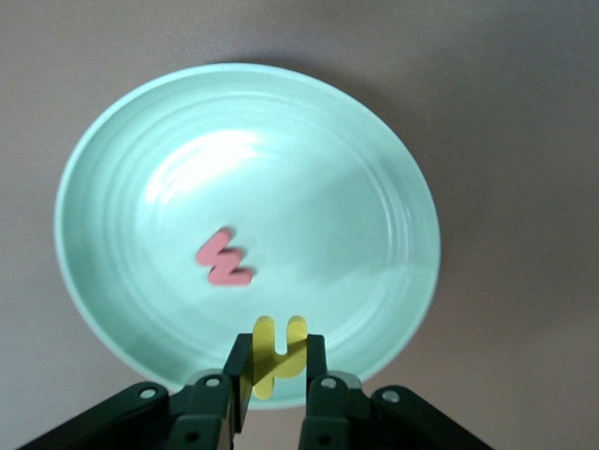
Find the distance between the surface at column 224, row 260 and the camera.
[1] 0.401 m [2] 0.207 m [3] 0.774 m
[2] 0.207 m
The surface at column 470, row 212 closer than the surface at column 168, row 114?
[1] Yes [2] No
[2] No
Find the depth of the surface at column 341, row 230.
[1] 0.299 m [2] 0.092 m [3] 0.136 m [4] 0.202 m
[4] 0.202 m
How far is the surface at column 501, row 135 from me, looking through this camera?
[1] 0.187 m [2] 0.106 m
[1] 0.187 m
